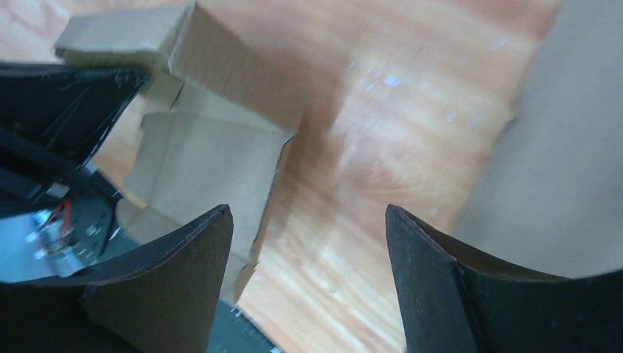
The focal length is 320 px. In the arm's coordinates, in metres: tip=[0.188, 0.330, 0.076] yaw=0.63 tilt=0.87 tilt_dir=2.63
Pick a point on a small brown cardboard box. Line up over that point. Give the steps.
Small brown cardboard box: pixel (223, 128)
Spot straight below the gripper: (343, 192)
Offset right in the picture ≈ -0.083 m
Offset up in the picture ≈ 0.043 m
Picture right, in the arm's axes = (cos(yaw), sin(yaw)) = (cos(0.63), sin(0.63)) = (0.808, 0.589)
Picture up, in the arm's axes = (-sin(yaw), cos(yaw)) = (-0.589, 0.808)
Move = offset right · picture right + offset up · picture up = -0.083 · (0.808, 0.589) + 0.043 · (-0.589, 0.808) = (-0.092, -0.014) m
Goal = tip + move = (0.188, 0.330) + (-0.092, -0.014) = (0.096, 0.316) m
Length of the move = √((-0.092)² + (-0.014)²) = 0.093 m
Lined up already (within 0.02 m)? 0.093 ≥ 0.02, so no
